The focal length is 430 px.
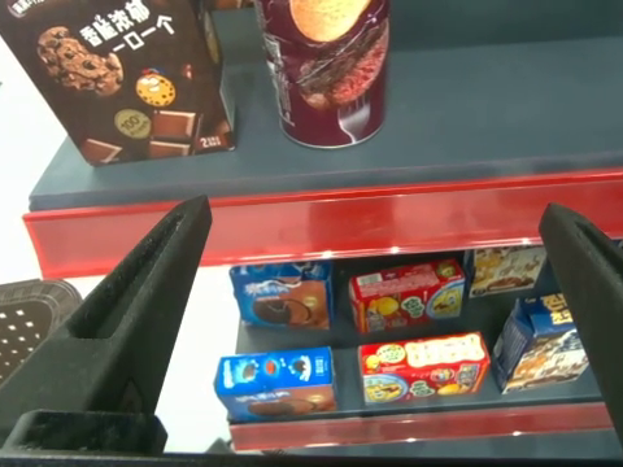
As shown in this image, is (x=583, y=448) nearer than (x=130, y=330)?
No

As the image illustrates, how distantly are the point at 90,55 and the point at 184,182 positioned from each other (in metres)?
0.07

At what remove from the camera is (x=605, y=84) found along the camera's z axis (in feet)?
0.87

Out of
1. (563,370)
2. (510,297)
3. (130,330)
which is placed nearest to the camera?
(130,330)

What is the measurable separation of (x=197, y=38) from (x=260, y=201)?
0.09 m

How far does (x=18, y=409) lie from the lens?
0.221ft

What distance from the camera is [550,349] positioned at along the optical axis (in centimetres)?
46.4

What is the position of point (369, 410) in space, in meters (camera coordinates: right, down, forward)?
(0.076, 0.230, 0.546)

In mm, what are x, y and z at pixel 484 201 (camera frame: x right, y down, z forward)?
(97, -18, 231)

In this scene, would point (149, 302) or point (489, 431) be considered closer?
point (149, 302)

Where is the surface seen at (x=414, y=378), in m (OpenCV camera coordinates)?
(0.126, 0.175, 0.506)

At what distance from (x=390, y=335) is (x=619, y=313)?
1.811ft

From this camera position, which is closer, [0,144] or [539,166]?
[539,166]

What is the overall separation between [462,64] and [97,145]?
245 millimetres

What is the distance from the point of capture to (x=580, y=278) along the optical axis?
0.336ft

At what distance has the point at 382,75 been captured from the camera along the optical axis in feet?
0.77

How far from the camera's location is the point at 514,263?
0.60 meters

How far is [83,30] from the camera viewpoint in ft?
0.67

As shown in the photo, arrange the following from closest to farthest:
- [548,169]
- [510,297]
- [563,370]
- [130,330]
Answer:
[130,330], [548,169], [563,370], [510,297]

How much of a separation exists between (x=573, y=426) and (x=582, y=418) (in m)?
0.02

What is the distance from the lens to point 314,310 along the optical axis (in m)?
0.61

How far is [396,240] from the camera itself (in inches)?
9.58
